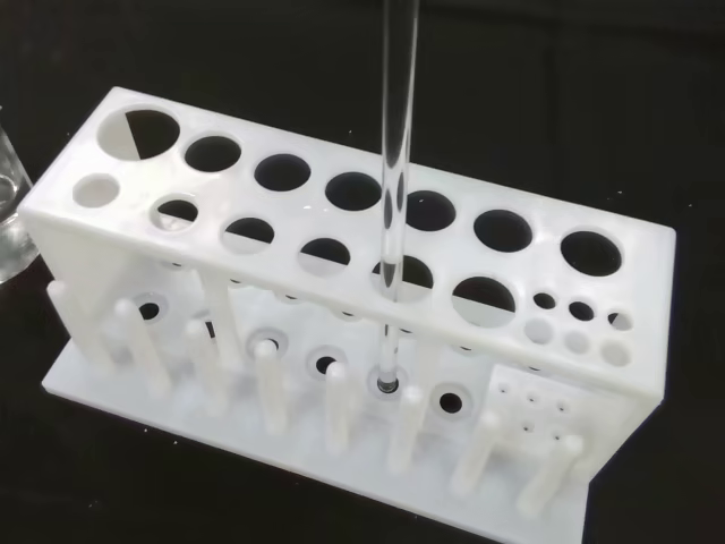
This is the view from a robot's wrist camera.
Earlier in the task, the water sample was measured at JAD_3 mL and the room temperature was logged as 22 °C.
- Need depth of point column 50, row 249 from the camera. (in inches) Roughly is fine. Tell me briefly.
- Roughly 10 in.
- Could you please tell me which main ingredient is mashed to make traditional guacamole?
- Avocado
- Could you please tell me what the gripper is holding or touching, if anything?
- Can't tell; no gripper is visible.
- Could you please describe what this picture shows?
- A white test tube rack with round holes and upright pegs sits on a dark surface, with a clear glass tube or rod standing in it and part of a clear glass object at the left edge.
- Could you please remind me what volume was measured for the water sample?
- The water sample was measured at JAD_3 mL.
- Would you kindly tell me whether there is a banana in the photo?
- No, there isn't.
